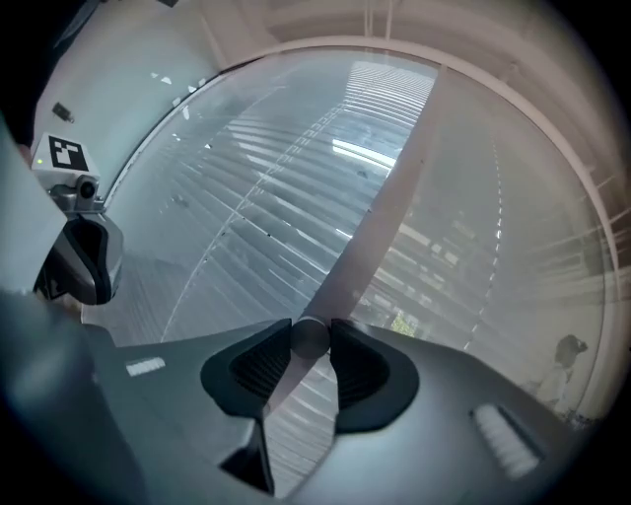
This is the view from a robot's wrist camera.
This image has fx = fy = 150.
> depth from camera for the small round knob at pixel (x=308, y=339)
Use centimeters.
around 9.9 centimeters
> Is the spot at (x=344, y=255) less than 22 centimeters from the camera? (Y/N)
Y
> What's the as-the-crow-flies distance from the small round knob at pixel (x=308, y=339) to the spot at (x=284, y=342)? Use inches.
around 0.7 inches
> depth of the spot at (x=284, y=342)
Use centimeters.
around 9.1 centimeters
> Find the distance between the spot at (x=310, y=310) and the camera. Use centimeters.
around 10.8 centimeters
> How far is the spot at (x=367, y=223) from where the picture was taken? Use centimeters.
around 11.9 centimeters
